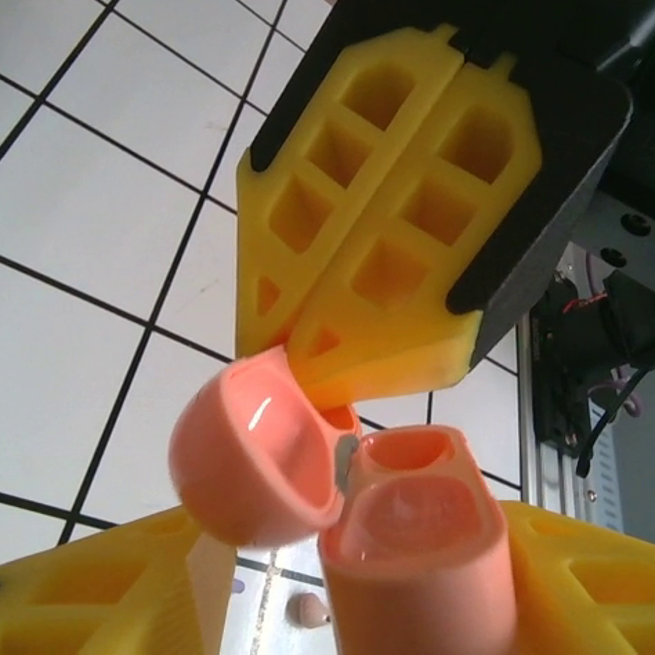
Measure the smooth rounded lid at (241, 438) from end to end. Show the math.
Physical size ~ 2.0 cm
Endpoints: (203, 387), (312, 532)
Size in pixels = sqrt((312 - 203)**2 + (532 - 387)**2) = 181 px
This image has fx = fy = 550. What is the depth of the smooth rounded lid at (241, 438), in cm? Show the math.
Distance from the camera = focal length * physical size / size in pixels = 550 * 2.0 / 181 = 6.1 cm
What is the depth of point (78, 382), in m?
0.257
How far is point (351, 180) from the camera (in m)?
0.098
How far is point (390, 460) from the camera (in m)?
0.093
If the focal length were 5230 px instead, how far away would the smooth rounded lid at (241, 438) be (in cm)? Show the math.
Distance from the camera = focal length * physical size / size in pixels = 5230 * 2.0 / 181 = 57.8 cm
